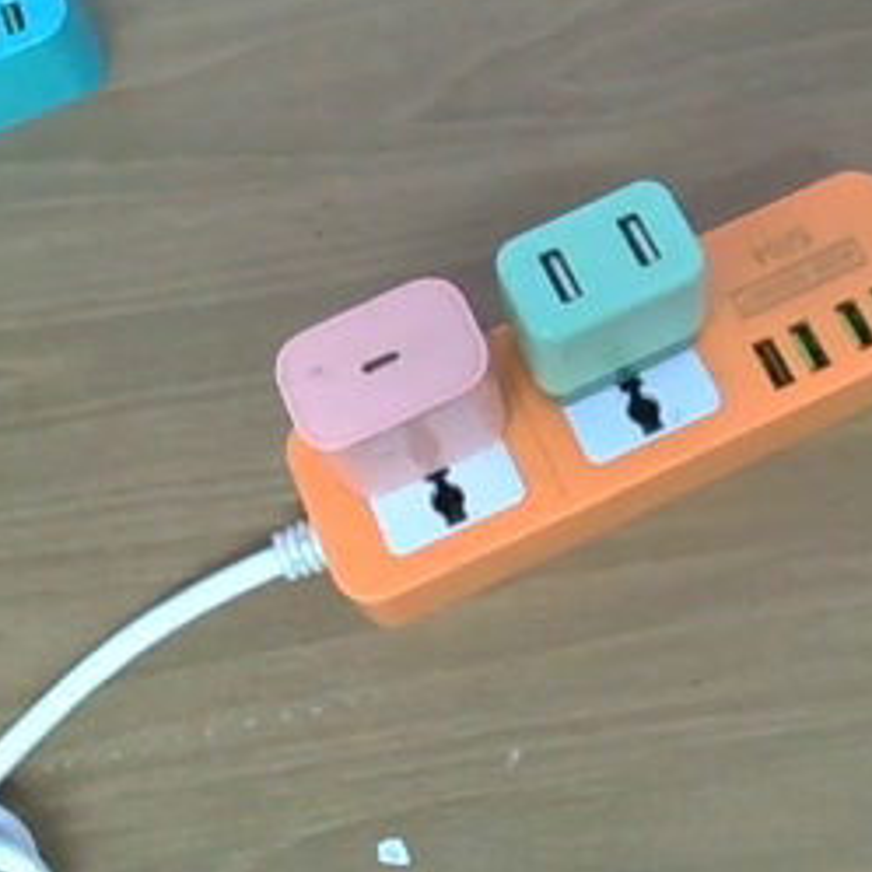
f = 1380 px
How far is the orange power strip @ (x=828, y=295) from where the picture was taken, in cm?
About 32.1cm
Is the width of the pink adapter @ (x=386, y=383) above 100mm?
No
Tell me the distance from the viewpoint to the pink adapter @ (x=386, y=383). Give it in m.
About 0.282m
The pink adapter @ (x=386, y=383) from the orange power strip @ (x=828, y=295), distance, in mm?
About 109mm
